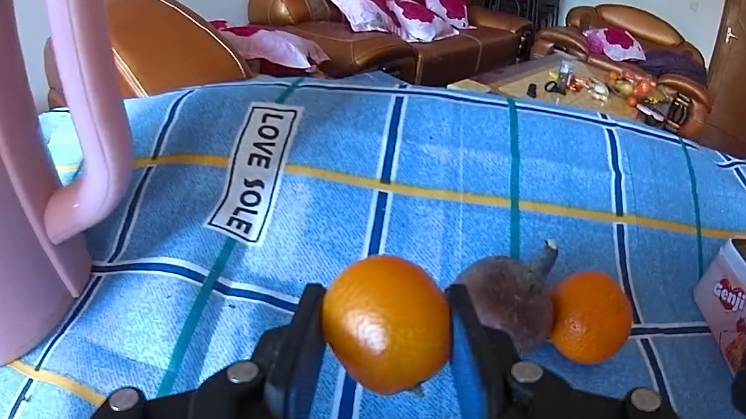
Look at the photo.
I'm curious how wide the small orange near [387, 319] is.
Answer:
Approx. 3.2 cm.
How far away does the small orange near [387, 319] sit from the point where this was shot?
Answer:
Approx. 9.5 cm.
